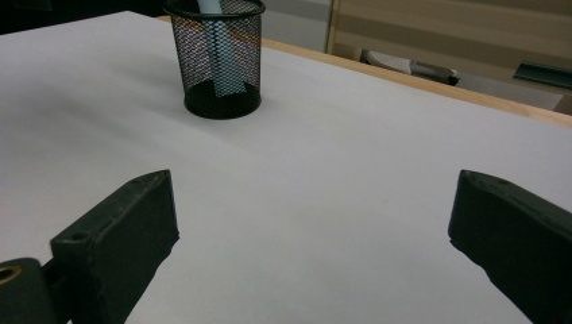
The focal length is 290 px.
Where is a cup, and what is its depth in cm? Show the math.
Pixel: (220, 64)
Edge pixels: (178, 60), (259, 60)
Apparent size = 259 - 178 = 81 px
Real size ~ 7.5 cm
Depth = focal length * real size / apparent size = 290 * 7.5 / 81 = 26.9 cm
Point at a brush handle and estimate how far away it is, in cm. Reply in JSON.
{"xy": [220, 41], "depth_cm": 24.9}
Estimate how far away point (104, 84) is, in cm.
34.0
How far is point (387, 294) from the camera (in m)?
0.164
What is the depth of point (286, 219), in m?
0.202
